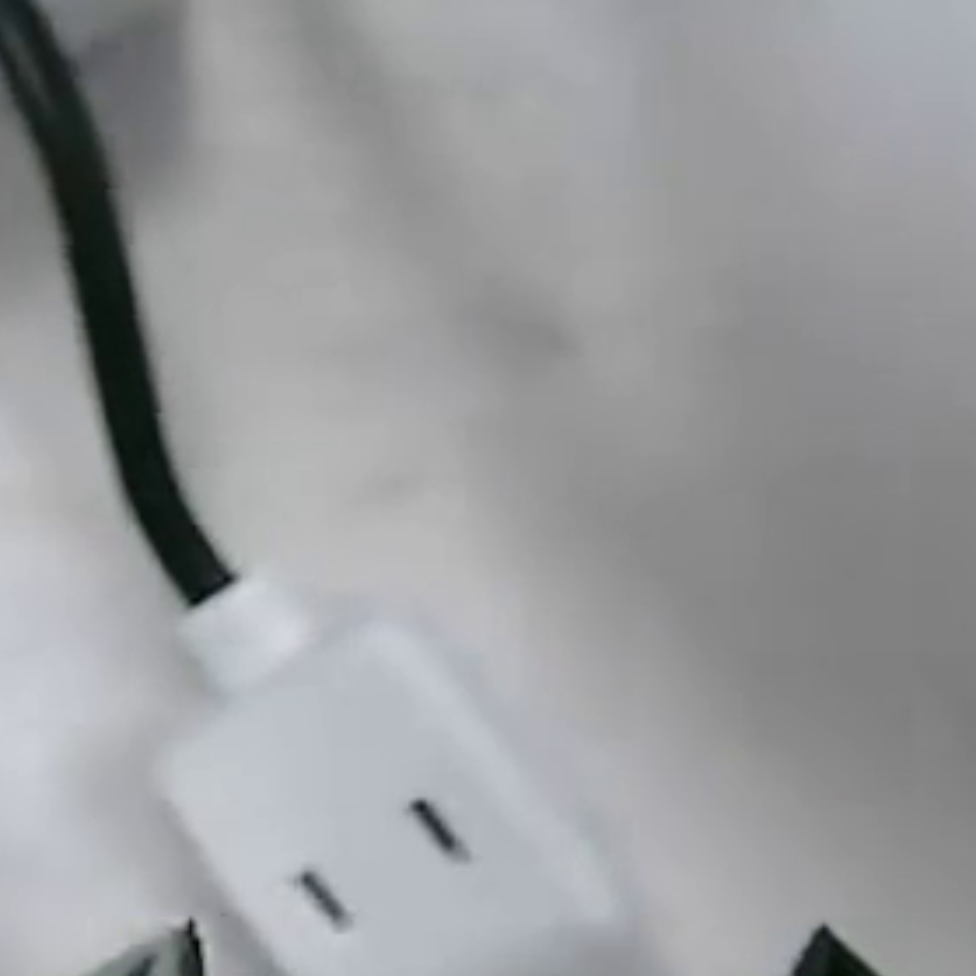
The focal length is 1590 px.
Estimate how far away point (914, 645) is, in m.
0.142
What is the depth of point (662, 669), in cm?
14.4
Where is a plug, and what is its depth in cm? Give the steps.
Pixel: (432, 904)
Edges: (263, 942), (521, 756)
Apparent size = √((521 - 263)² + (942 - 756)²) = 318 px
True size ≈ 3.0 cm
Depth = focal length × true size / apparent size = 1590 × 3.0 / 318 = 15.0 cm
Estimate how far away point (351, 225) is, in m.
0.134
